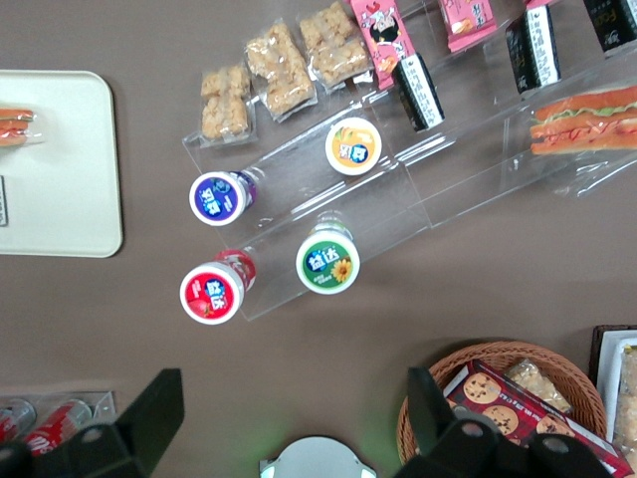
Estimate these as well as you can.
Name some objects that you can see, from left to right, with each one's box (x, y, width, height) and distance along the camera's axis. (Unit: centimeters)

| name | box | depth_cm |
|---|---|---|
| white tray | [0, 70, 122, 187] | 56.9 |
| packaged sandwich | [0, 107, 44, 40] | 53.8 |
| red soda can | [25, 399, 68, 57] | 57.2 |
| white lidded jar | [180, 250, 76, 75] | 34.2 |
| clear acrylic display stand | [184, 0, 453, 320] | 53.0 |
| white lidded jar | [189, 171, 68, 55] | 38.8 |
| packaged sandwich | [201, 64, 53, 79] | 48.5 |
| packaged sandwich | [246, 21, 71, 100] | 48.4 |
| white lidded jar | [296, 217, 64, 78] | 33.2 |
| packaged sandwich | [300, 1, 71, 90] | 46.7 |
| pink snack package | [345, 0, 71, 90] | 44.8 |
| black snack package | [392, 53, 53, 78] | 38.5 |
| brown wicker basket | [397, 342, 210, 122] | 54.7 |
| red cookie box | [443, 359, 190, 119] | 50.3 |
| black snack package | [506, 6, 55, 88] | 37.4 |
| packaged sandwich | [531, 86, 106, 68] | 31.4 |

